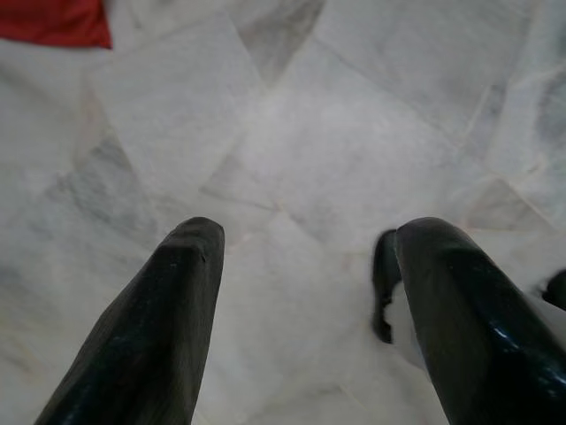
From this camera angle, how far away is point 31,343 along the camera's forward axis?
0.751m

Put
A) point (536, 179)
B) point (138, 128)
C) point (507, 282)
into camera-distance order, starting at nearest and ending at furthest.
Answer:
point (507, 282)
point (536, 179)
point (138, 128)

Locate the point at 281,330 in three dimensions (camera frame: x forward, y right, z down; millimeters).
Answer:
(649, -6, 210)

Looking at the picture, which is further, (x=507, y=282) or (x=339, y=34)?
(x=339, y=34)

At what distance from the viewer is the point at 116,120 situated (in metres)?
0.679

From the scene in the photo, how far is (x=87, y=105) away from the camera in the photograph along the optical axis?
0.693 meters

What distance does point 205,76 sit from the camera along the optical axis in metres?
0.657

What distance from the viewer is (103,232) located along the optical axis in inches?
26.96

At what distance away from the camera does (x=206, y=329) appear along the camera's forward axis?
0.082 metres

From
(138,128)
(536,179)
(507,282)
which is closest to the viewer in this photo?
(507,282)

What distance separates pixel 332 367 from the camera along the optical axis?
641 millimetres

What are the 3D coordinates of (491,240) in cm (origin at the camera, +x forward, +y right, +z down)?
(60.6, 35.1, 4.4)

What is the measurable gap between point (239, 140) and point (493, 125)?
439mm

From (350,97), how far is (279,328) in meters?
0.429

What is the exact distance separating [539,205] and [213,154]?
570 mm

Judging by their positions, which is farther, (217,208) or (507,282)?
(217,208)

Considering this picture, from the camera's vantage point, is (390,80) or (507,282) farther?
(390,80)

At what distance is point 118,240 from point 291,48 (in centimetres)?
47.9

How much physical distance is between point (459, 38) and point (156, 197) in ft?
1.990

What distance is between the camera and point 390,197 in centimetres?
62.3

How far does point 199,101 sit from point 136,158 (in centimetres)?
15.9

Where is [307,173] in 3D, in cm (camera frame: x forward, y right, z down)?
(63.9, 3.9, -7.2)

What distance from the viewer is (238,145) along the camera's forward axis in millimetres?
652
